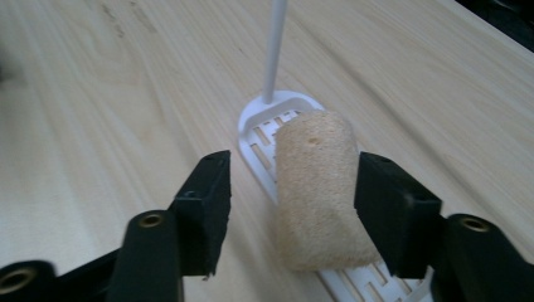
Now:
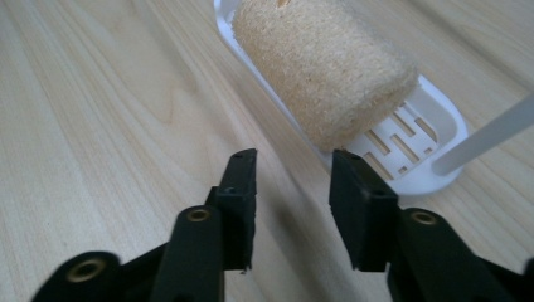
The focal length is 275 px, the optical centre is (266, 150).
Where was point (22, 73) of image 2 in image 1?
[56, 180]
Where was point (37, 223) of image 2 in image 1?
out of view
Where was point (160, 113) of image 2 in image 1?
hidden
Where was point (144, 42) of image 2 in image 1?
[170, 153]
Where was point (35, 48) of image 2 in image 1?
[70, 153]
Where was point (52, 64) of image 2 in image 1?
[85, 172]
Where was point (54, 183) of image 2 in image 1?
out of view
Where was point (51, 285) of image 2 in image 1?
on the gripper
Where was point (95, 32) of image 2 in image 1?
[125, 139]
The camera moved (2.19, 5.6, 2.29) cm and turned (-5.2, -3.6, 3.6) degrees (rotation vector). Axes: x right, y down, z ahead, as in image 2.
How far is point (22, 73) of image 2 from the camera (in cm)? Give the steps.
Match in image 1: (56, 180)
Lens distortion: small
Corrected for the turn = (56, 180) rotated by (5.2, 3.6, -3.6) degrees = (85, 166)
Shift in y = 166 - 73 = 93 px
Pixels from centre = 166 - 150 = 16 px
Depth = (focal length * move down - pixels from centre * move ahead) / shift = (275 * 5.6 - 16 * 2.29) / 93 = (1540 - 36.64) / 93 = 1503.36 / 93 = 16.2 cm
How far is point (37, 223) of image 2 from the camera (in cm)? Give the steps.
Match in image 1: out of view, so can't triangulate
Depth: about 12.4 cm
